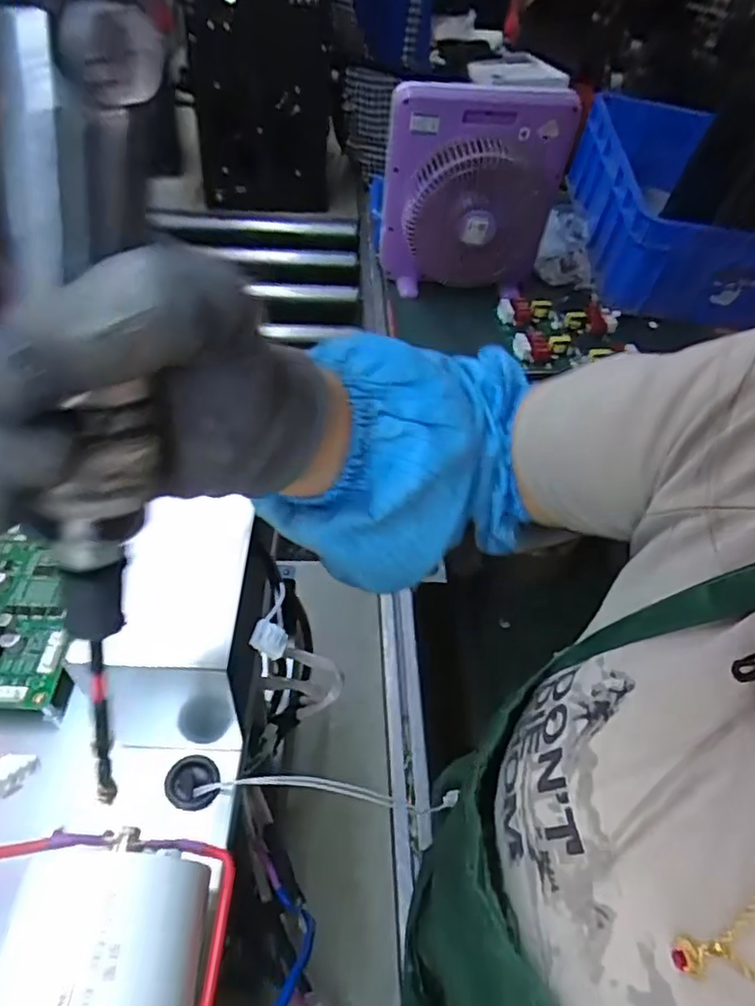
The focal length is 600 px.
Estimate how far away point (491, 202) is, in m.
1.032
